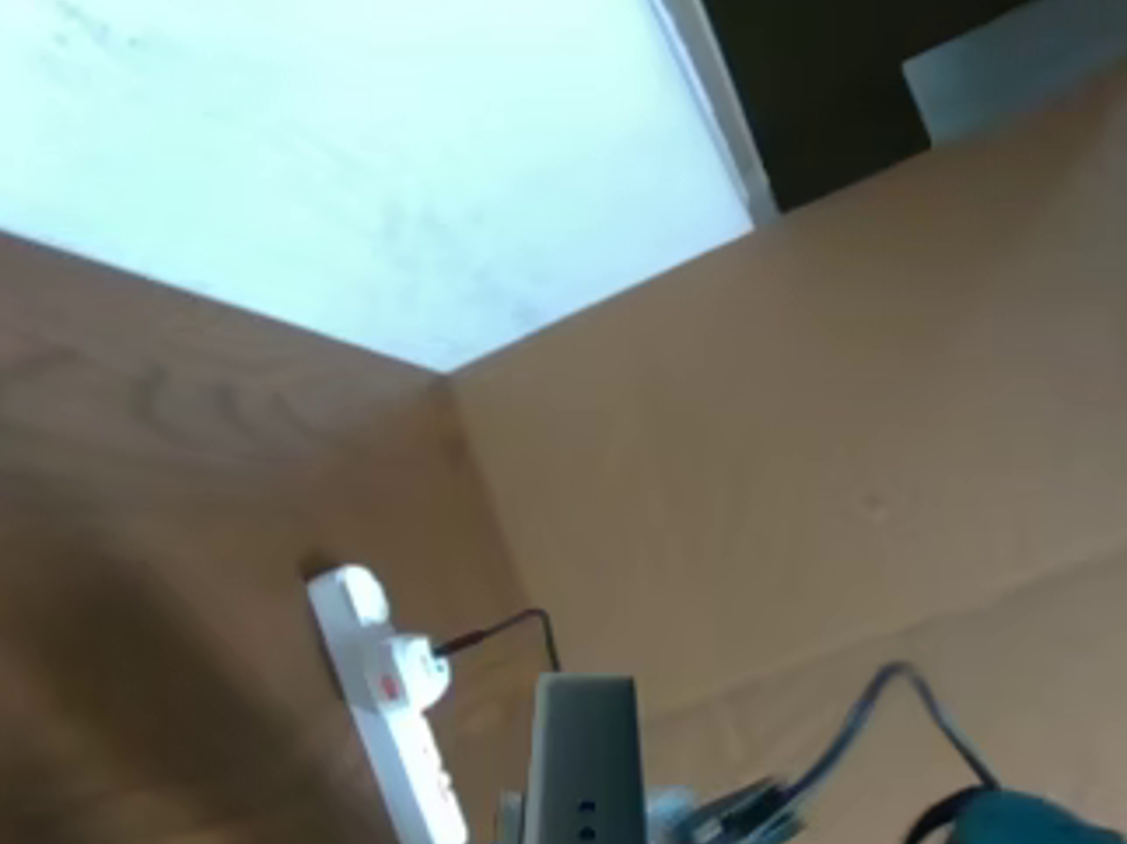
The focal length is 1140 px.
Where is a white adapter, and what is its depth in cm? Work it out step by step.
Pixel: (390, 670)
Endpoints: (359, 726), (437, 697)
Size in pixels = √((437 - 359)² + (726 - 697)²) = 83 px
Real size ≈ 5.7 cm
Depth = focal length · real size / size in pixels = 1140 · 5.7 / 83 = 78.3 cm
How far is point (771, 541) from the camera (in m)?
1.123
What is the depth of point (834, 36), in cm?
100.6
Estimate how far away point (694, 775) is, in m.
1.142
